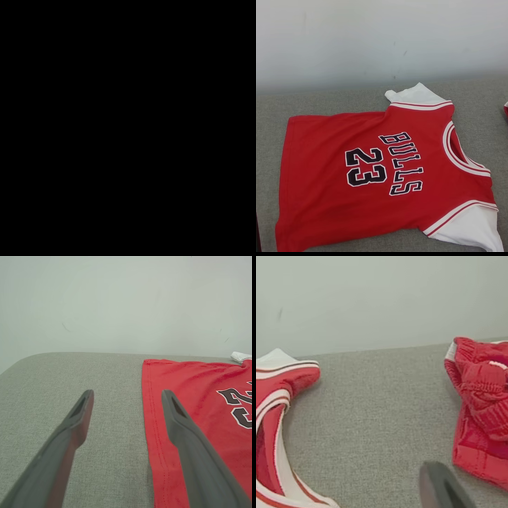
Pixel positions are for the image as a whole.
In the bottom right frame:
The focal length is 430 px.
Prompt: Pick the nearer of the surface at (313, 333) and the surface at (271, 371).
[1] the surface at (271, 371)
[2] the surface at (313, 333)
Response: 1

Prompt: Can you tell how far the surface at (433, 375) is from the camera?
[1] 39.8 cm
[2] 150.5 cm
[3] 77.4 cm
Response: 1

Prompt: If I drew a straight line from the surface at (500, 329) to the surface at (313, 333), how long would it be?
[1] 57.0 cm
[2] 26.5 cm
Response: 2

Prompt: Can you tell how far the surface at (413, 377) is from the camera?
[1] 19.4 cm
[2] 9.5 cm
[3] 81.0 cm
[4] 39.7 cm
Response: 4

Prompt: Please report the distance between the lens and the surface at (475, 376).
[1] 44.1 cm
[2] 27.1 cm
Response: 2

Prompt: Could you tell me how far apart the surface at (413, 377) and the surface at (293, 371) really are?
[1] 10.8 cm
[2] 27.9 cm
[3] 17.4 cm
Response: 1

